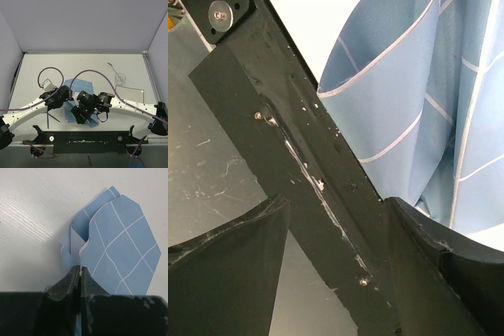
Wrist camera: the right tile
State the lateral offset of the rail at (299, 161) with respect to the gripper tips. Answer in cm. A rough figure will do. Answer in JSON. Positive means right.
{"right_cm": -4}
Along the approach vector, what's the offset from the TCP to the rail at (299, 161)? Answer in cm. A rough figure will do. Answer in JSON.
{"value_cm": 13}
